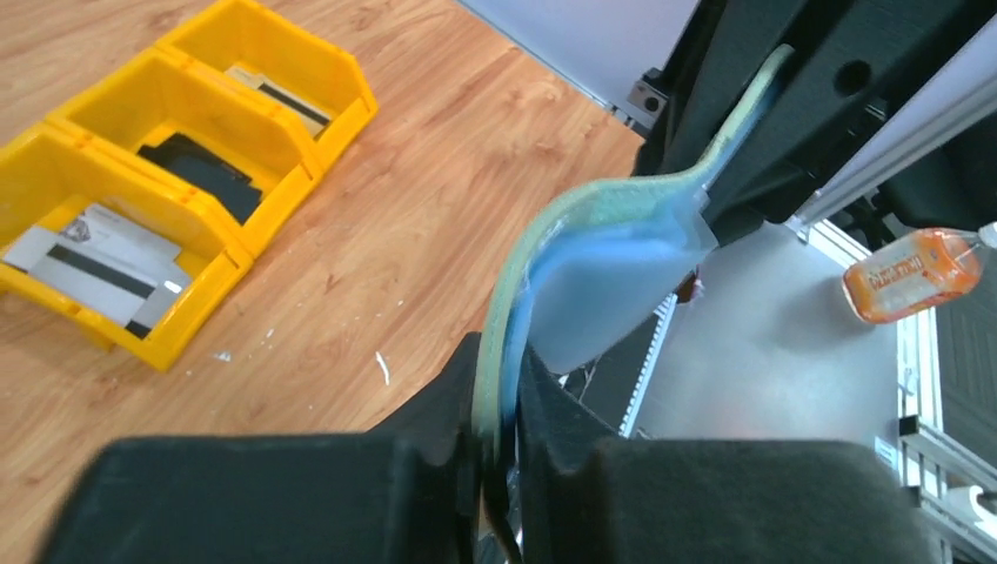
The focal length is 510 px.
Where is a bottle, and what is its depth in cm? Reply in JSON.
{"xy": [922, 270], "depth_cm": 69.8}
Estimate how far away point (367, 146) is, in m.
0.596
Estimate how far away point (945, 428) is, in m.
2.130
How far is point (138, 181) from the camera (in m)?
0.400
